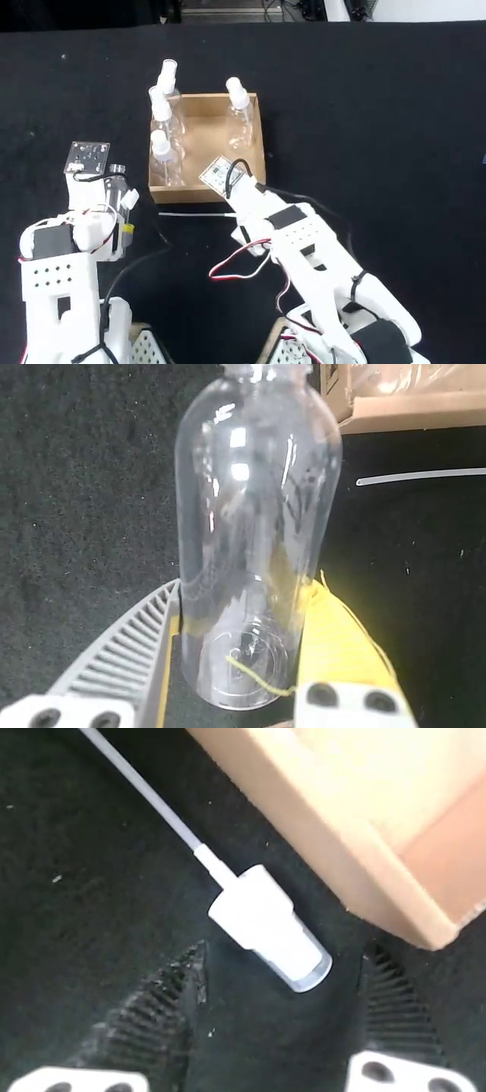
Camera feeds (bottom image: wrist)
[INFO] closer to camera (the spot at pixel (317, 1017) vs the spot at pixel (456, 833)): spot at pixel (456, 833)
[INFO] measured depth of the spot at pixel (327, 856) (mm): 100
[INFO] the spot at pixel (303, 994) depth (from camera) (mm): 146
